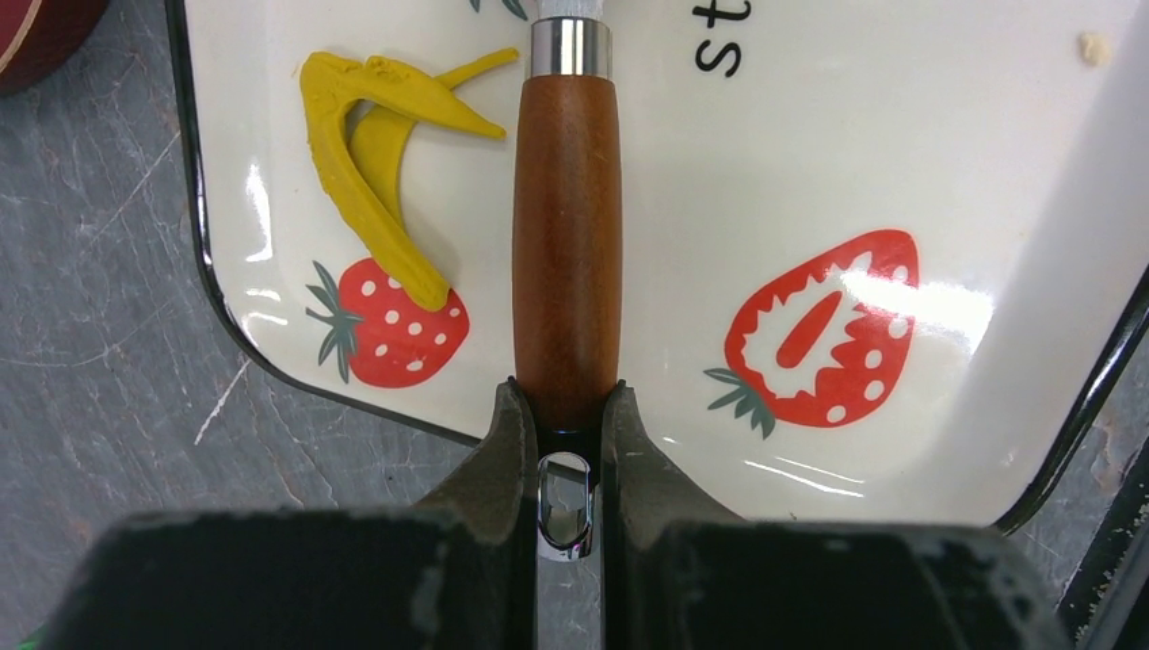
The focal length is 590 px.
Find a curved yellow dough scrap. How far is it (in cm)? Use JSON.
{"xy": [340, 80], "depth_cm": 16.8}
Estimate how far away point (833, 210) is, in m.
0.149
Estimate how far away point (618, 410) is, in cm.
12.1
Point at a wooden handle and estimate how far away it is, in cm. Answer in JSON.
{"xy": [568, 172], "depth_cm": 11.6}
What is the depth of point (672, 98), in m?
0.152
